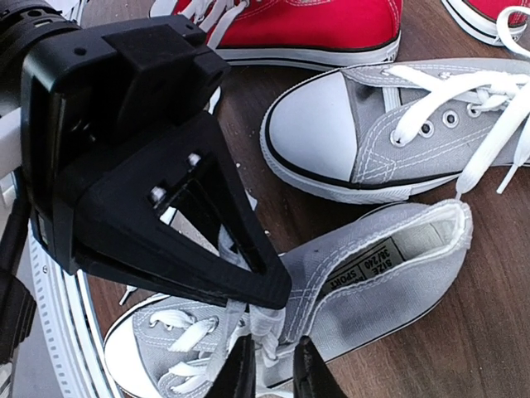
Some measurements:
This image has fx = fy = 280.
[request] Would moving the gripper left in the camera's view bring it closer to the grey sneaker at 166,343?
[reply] yes
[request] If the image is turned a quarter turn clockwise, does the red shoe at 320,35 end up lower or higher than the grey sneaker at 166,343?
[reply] lower
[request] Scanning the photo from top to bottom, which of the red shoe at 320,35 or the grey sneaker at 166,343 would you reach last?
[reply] the grey sneaker
